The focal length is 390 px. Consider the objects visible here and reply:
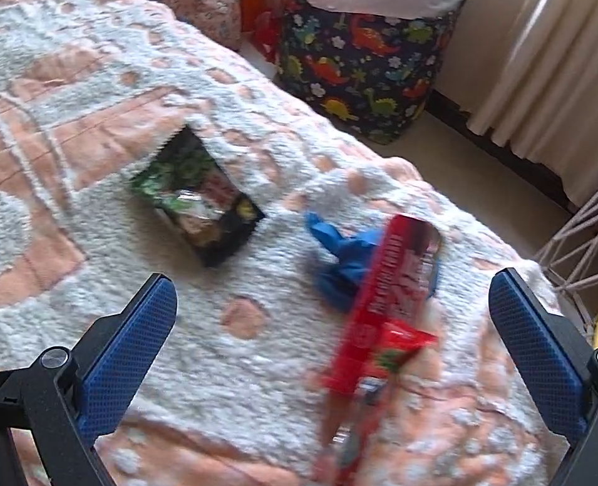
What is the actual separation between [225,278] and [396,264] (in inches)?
3.46

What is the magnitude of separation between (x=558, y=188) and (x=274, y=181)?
1.36m

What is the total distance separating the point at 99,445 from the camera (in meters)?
0.13

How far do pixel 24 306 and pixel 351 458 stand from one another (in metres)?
0.16

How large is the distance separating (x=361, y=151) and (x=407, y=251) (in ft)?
0.47

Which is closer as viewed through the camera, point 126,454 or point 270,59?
point 126,454

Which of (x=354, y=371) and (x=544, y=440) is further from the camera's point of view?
(x=544, y=440)

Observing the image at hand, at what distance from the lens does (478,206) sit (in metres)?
1.12

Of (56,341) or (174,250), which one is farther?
(174,250)

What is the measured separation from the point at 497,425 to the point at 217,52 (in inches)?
14.50

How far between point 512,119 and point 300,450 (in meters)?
1.23

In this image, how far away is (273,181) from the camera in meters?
0.24

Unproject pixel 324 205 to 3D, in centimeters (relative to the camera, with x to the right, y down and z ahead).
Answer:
(1.6, -2.4, 24.6)

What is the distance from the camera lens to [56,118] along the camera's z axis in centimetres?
21.5

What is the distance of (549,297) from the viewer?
0.893 feet

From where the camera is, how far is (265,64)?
50.10 inches

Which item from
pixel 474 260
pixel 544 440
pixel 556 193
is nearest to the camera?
pixel 544 440

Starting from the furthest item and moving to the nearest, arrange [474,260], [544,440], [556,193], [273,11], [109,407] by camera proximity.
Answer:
[273,11], [556,193], [474,260], [544,440], [109,407]

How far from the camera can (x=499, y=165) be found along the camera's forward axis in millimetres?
1273

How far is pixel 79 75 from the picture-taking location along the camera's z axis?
24.7 cm

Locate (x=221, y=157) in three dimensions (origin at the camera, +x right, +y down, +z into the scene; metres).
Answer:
(-0.049, -0.052, 0.234)

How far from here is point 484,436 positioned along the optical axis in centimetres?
17.7

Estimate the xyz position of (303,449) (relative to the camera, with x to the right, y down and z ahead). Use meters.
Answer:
(0.000, 0.095, 0.158)
